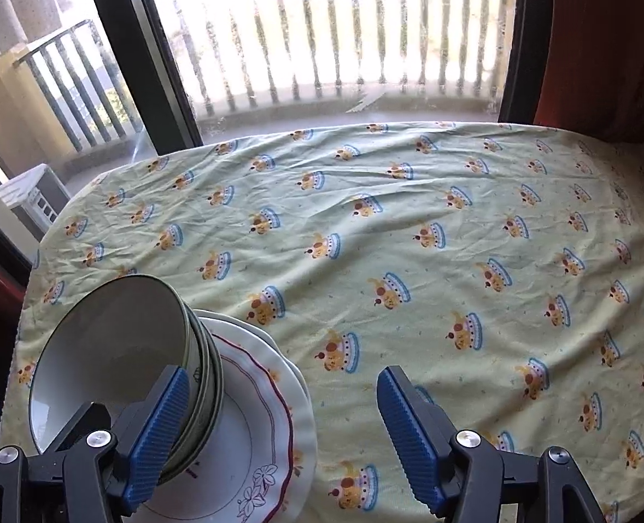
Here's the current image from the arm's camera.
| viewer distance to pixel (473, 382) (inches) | 9.9 |
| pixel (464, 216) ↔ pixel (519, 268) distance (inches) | 3.5 |
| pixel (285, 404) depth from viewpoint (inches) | 8.0 |
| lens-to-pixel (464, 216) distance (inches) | 14.4 |
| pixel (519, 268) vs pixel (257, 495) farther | pixel (519, 268) |
